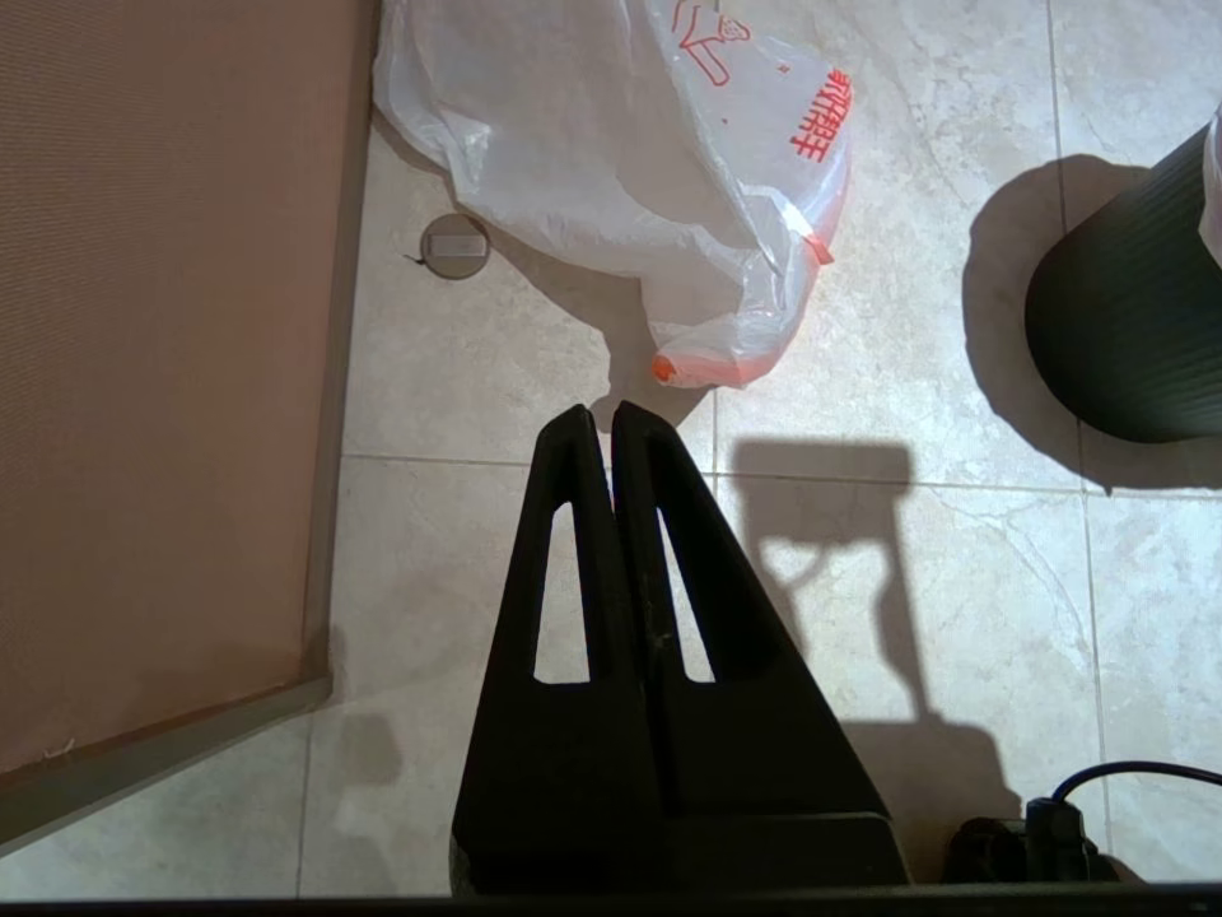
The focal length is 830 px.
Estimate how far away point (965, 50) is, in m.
0.798
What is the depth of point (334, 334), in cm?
64.2
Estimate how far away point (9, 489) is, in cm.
28.9
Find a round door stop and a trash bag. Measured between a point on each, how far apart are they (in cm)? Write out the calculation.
Round door stop: at (453, 237), depth ~ 71.4 cm
Trash bag: at (628, 125), depth ~ 56.2 cm
Offset in the image plane ~ 13.6 cm
Depth offset = 71.4 - 56.2 = 15.2 cm
Distance = sqrt(offset in the image plane**2 + depth offset**2) = sqrt(13.6**2 + 15.2**2) = 20.4 cm
